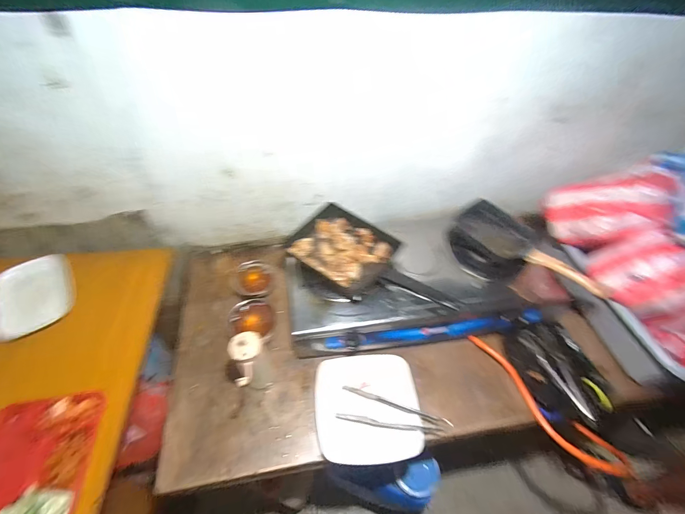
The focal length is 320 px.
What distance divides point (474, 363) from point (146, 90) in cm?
98.2

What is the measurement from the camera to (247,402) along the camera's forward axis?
714mm

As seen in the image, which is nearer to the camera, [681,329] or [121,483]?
[681,329]

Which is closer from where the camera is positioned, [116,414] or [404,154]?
[116,414]

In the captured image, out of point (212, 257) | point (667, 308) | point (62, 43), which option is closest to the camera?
point (62, 43)

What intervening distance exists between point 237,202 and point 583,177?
0.948 metres

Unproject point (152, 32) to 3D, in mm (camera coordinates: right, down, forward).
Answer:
(-392, -462, 659)

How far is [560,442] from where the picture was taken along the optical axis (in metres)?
0.682

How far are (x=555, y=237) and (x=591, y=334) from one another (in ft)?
0.900

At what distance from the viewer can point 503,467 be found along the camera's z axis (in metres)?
1.218

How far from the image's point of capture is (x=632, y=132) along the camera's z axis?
80.1cm

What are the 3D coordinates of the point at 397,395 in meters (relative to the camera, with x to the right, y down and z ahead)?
(0.124, 0.314, 0.726)

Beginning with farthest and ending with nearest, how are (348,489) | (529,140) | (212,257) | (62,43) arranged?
(348,489), (212,257), (529,140), (62,43)

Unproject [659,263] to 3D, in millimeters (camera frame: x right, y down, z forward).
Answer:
(677, 13, 683)

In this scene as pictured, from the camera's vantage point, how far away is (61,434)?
570 mm

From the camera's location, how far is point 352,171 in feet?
3.196

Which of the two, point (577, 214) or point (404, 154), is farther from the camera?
point (404, 154)

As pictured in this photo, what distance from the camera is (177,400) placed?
0.706 metres

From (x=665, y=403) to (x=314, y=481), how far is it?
1.126 m

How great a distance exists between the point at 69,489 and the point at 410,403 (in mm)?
640

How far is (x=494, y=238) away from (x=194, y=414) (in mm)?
851

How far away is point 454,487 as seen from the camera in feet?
3.988

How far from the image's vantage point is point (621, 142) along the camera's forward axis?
0.811 m
